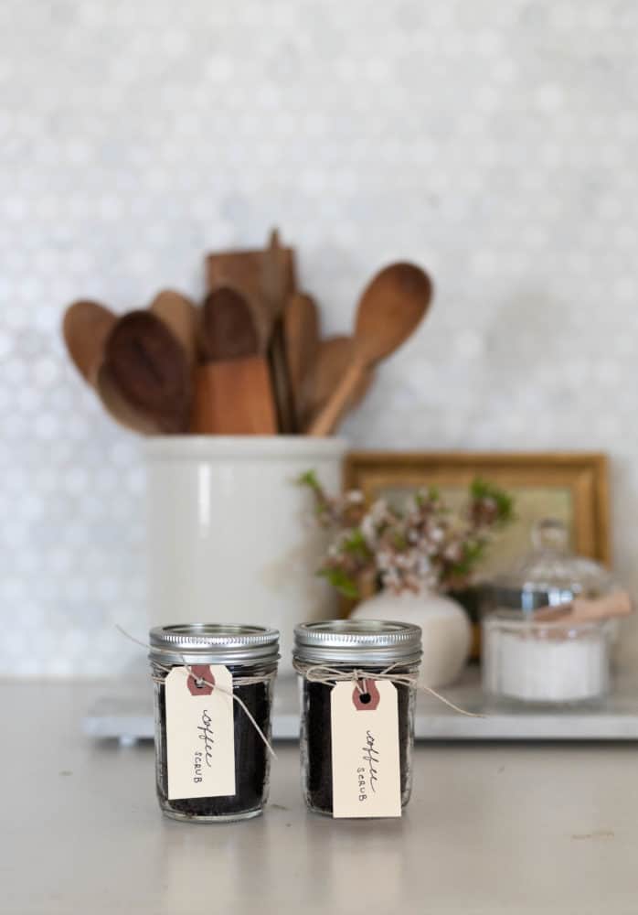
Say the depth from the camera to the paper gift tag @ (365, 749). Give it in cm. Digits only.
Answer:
88.8
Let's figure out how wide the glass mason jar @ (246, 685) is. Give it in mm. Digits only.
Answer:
63
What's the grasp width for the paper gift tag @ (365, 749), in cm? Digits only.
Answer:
3.5
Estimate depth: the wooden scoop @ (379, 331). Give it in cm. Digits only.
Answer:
123.1
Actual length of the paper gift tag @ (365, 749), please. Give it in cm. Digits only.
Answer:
7.2
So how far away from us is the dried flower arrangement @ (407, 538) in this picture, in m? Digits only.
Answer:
1.159
